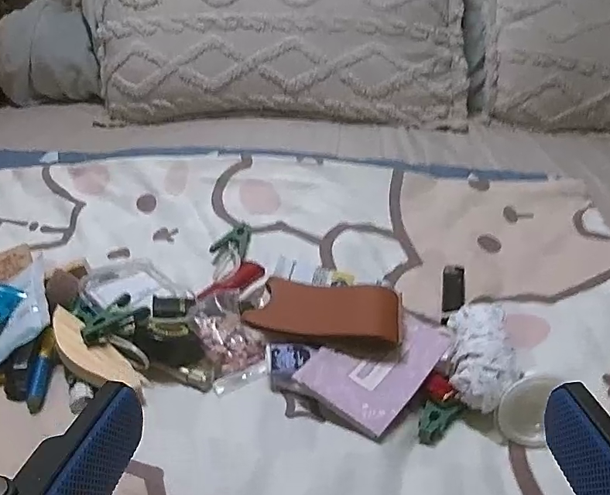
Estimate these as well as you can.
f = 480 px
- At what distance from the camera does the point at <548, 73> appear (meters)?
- Approximately 0.713 m.
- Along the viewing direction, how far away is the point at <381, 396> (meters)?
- Estimated at 0.283 m.
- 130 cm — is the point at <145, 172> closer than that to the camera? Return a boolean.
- true
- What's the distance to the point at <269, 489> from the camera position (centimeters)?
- Roughly 24.4 cm from the viewpoint.
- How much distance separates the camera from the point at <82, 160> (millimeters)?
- The camera is 586 mm from the point at <82, 160>.
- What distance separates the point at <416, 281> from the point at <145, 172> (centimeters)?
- Somewhere around 32.6 cm.
